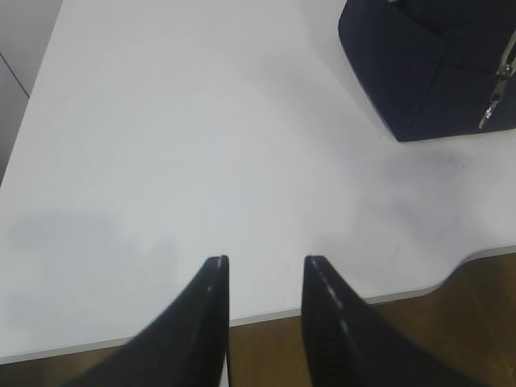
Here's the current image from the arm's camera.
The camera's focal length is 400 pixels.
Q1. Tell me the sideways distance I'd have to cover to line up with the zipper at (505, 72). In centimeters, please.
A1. Roughly 21.8 centimetres right.

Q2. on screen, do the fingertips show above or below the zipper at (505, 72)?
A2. In the photo, the fingertips are below the zipper at (505, 72).

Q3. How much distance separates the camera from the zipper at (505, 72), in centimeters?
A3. Roughly 36.0 centimetres from the viewpoint.

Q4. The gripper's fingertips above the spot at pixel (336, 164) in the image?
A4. No.

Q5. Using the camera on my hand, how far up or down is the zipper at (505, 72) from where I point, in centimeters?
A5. I'd say 3.7 centimetres up.

